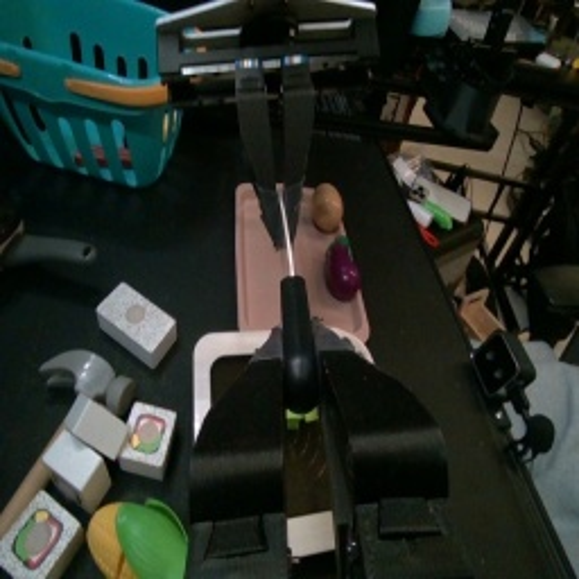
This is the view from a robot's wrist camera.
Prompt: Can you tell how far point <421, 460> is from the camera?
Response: 7.1 centimeters

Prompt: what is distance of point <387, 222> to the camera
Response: 58.1 centimeters

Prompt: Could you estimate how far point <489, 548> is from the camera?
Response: 33.3 centimeters

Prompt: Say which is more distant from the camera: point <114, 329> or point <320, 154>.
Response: point <320, 154>

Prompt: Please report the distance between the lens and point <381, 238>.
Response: 55.7 centimeters

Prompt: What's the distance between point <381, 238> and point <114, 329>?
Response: 38.8 centimeters

